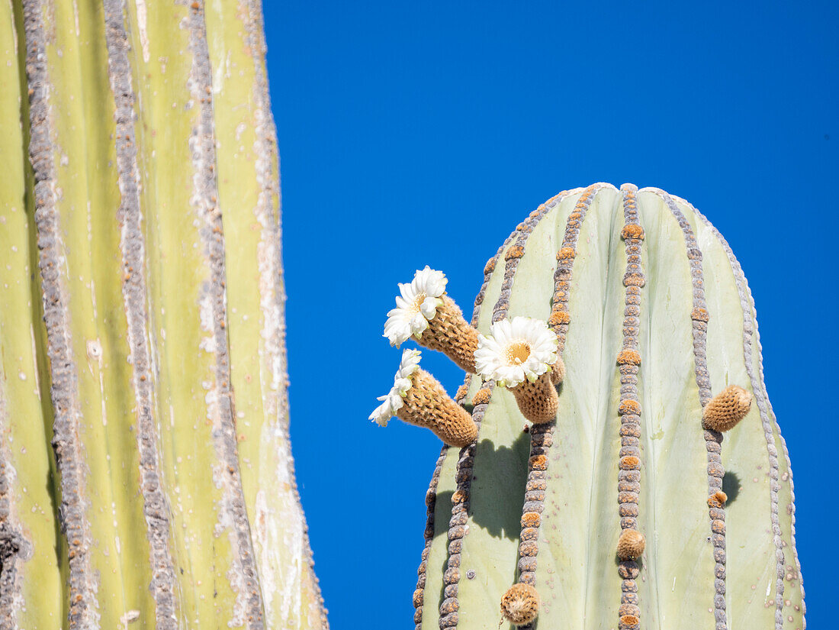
Input: depth from camera for the white cactus flower @ (516,351)
Give it in m. A rough figure will do.
Output: 1.10 m.
Input: Estimate how far from the lens the spot at pixel (705,285) is. Give it in m. A rough figure will do.
Output: 1.29 m.
Input: Find the depth of the spot at pixel (108,492). Give it in m. A rough figure will do.
Output: 1.07 m.
Input: Is the separation between the spot at pixel (258,429) and the camera under 2 m? (yes/no)
Output: Yes.
Input: What depth would a depth sensor at the camera report for the spot at pixel (578,509) in m? A rough figure will do.
Output: 1.15 m.
